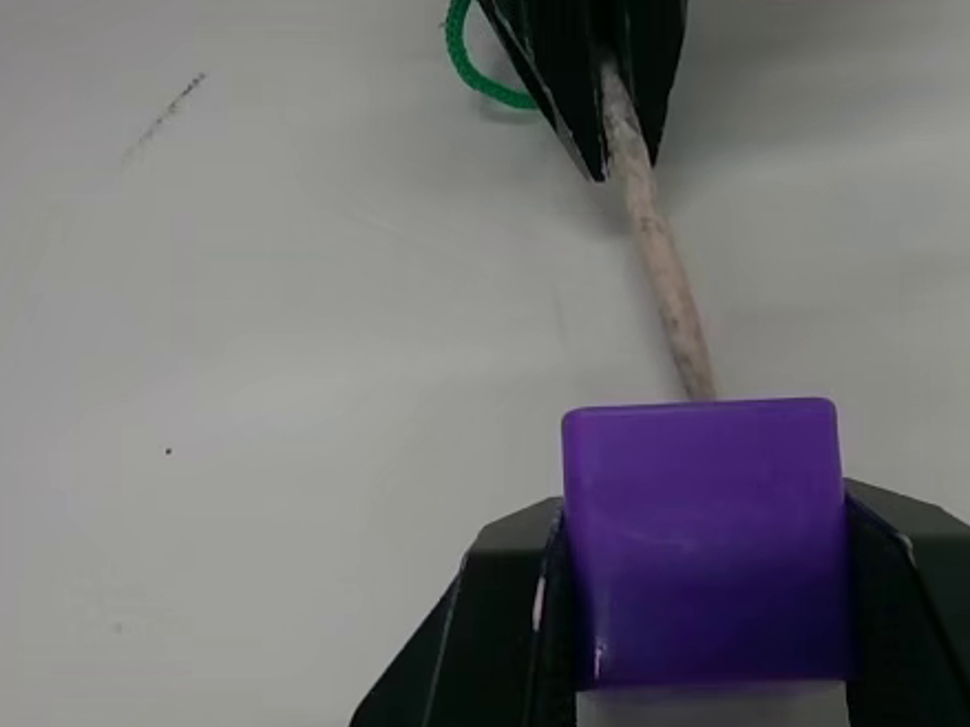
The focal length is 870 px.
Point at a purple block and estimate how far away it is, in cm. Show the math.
Pixel: (708, 515)
Edge pixels: (701, 405), (713, 683)
Span in the image = √((713 - 701)² + (683 - 405)²) = 278 px
True span ≈ 2.6 cm
Distance = focal length × true span / span in the image = 870 × 2.6 / 278 = 8.1 cm
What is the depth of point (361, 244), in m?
0.12
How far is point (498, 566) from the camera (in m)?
0.08
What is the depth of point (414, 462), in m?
0.11
